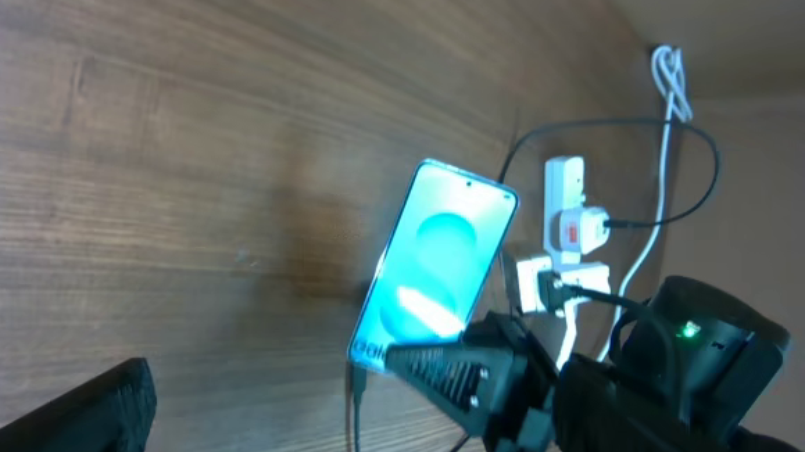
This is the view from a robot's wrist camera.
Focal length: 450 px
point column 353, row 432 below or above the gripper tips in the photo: Below.
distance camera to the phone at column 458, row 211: 28.0 cm.
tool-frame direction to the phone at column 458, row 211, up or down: Down.
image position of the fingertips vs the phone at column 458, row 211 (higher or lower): Lower.
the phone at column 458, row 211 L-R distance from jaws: Right by 6.0 cm.
